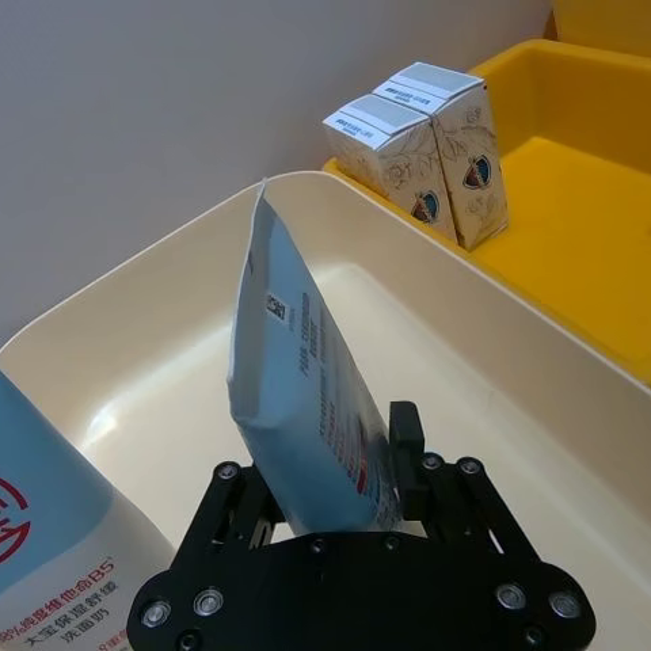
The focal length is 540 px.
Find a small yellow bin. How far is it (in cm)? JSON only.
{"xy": [629, 152], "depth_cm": 33.5}
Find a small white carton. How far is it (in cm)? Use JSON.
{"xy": [383, 141], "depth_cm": 27.4}
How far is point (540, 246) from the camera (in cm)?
32.8
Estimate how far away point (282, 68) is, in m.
0.32
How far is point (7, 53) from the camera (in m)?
0.26
